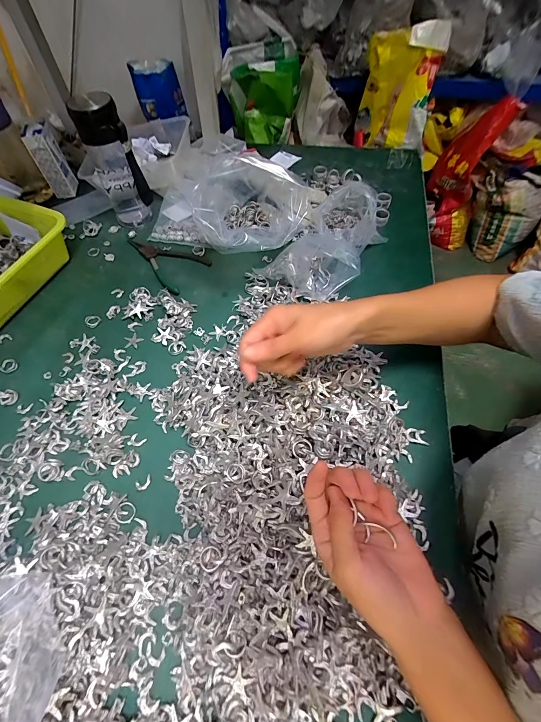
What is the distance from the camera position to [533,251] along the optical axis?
1.470m

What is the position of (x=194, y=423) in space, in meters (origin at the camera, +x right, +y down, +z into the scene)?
(-0.088, 0.073, 0.345)

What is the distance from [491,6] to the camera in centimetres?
114.6

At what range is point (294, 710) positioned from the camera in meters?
0.224

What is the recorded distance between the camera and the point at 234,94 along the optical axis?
4.493 ft

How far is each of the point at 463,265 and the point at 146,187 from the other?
1606mm

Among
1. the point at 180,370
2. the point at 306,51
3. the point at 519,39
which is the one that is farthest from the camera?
the point at 306,51

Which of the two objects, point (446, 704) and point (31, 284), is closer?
point (446, 704)

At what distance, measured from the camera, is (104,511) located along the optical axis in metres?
0.320

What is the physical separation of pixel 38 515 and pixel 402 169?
85.7 cm

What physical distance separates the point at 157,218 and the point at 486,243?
5.283 ft

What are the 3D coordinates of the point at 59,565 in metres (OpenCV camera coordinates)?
(-0.202, 0.195, 0.274)

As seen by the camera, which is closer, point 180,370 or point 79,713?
point 79,713

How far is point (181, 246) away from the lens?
1.818ft

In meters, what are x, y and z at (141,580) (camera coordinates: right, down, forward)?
(-0.126, 0.214, 0.282)

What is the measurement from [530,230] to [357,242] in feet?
4.822

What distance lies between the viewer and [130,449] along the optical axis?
0.360 m

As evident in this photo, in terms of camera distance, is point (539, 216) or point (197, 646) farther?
point (539, 216)

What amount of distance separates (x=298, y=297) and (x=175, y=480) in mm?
313

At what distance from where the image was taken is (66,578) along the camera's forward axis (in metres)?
0.267

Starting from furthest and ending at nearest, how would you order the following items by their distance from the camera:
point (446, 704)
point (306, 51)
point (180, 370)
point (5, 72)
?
1. point (5, 72)
2. point (306, 51)
3. point (180, 370)
4. point (446, 704)

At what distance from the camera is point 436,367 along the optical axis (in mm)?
423

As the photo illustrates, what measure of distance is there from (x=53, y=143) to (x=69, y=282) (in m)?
0.285
